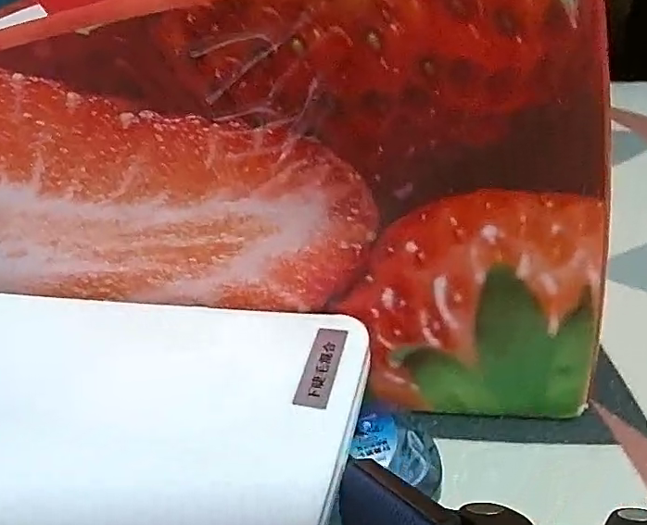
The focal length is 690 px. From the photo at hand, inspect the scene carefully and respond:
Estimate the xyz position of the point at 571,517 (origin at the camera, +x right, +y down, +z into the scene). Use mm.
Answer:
(67, 62, 162)

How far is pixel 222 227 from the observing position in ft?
0.610

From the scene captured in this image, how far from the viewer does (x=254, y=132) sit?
0.170 metres

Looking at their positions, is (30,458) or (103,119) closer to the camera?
(30,458)

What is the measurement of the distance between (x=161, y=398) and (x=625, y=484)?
124 millimetres

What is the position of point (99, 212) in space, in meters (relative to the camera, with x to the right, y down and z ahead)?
(-0.064, -0.015, 0.193)

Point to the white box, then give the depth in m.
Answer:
(109, 445), 0.135 m

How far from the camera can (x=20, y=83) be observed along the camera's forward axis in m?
0.176

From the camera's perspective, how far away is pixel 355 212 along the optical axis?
0.175m

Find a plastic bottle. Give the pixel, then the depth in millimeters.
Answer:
(392, 445), 171 millimeters

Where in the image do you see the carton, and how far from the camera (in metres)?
(258, 177), 0.175 metres

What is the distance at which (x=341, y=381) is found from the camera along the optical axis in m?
0.164

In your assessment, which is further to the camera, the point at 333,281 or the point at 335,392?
the point at 333,281

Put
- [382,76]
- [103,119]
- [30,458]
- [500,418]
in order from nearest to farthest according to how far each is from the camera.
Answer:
[30,458] < [382,76] < [103,119] < [500,418]

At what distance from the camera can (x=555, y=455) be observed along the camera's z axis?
0.182m

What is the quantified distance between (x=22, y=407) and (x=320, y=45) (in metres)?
0.109

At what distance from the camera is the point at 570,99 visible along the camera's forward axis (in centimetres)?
14.7

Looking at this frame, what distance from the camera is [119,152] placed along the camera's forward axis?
0.595 ft

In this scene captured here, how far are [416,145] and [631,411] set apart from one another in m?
0.103

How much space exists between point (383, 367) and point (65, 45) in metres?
0.125
